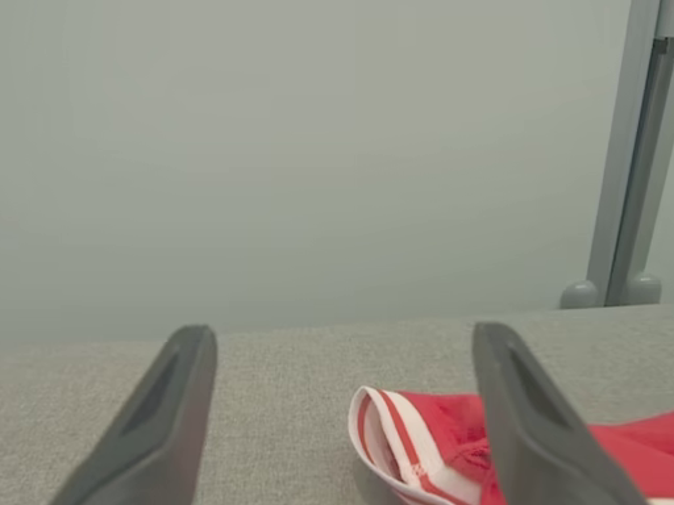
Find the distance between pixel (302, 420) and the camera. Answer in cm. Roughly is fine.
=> 30 centimeters
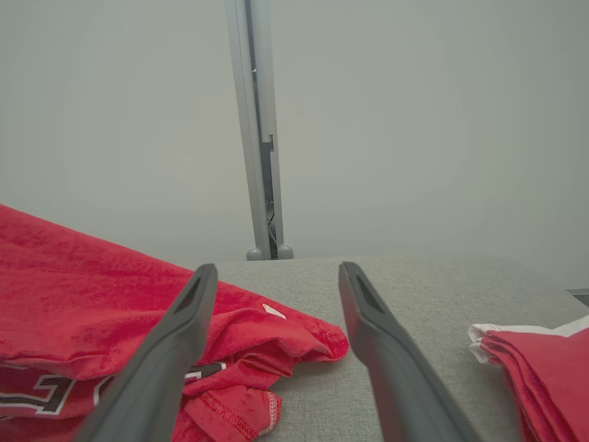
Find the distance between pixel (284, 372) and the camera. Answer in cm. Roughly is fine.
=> 22 centimeters
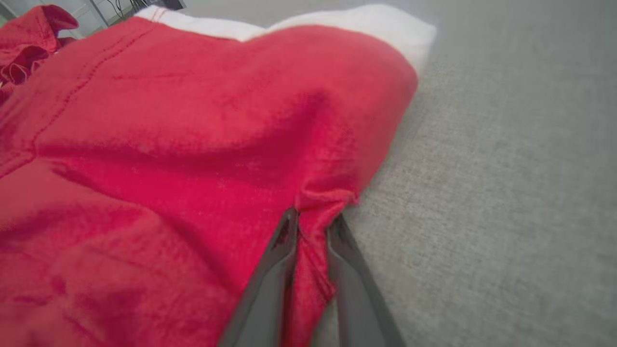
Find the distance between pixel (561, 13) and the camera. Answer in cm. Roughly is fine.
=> 12 centimeters
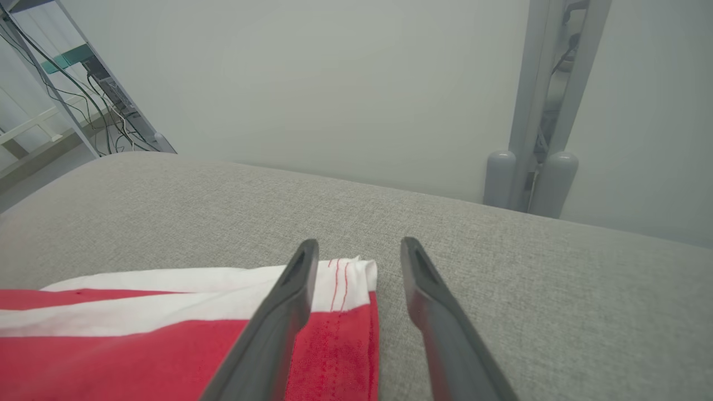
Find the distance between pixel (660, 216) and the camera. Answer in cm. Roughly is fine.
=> 33 centimeters
